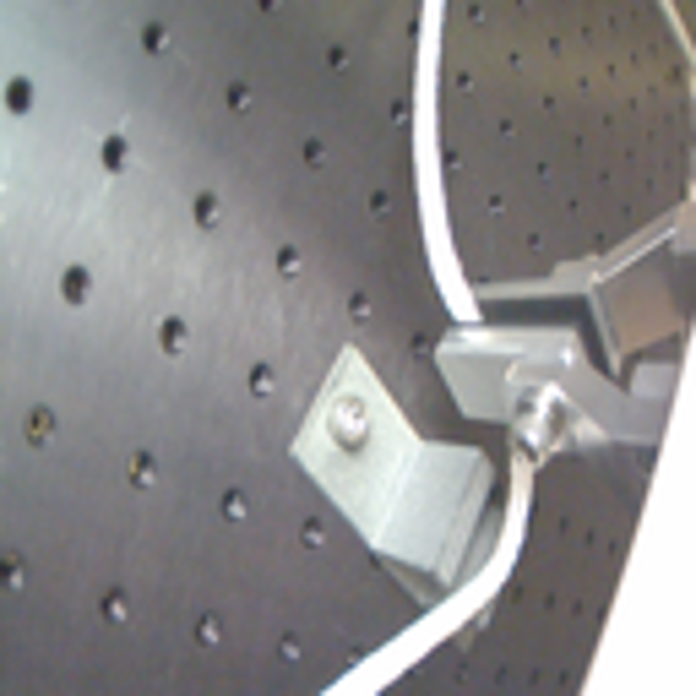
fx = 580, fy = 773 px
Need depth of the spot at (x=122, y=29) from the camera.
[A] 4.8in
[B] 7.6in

[A] 4.8in

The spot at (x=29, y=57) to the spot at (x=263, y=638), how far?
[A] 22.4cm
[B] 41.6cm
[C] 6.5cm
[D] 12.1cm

[D] 12.1cm

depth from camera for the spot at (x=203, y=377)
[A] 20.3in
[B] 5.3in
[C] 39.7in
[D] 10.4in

[B] 5.3in

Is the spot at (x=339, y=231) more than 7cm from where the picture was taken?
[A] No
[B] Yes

[B] Yes

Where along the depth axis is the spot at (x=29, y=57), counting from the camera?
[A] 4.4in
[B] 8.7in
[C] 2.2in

[A] 4.4in

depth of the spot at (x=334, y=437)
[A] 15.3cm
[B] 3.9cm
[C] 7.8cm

[A] 15.3cm

